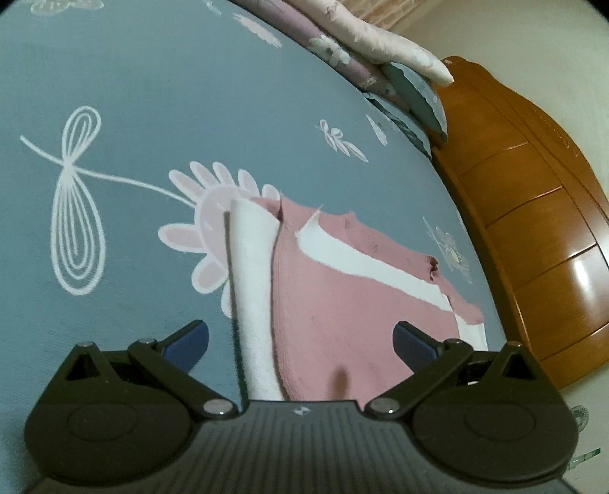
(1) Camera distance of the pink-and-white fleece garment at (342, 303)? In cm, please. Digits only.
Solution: 20.3
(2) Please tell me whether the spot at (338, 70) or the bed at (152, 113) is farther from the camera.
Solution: spot at (338, 70)
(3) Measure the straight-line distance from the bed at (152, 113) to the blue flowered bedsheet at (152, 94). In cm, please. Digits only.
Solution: 3.0
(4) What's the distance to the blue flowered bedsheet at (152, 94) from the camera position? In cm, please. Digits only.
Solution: 19.4
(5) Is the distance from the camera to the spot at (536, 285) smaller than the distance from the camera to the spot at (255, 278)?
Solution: no
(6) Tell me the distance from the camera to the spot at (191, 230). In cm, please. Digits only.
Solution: 16.7
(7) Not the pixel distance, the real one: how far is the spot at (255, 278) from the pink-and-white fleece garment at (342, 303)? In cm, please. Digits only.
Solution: 7.1
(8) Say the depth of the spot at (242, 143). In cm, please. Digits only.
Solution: 24.9
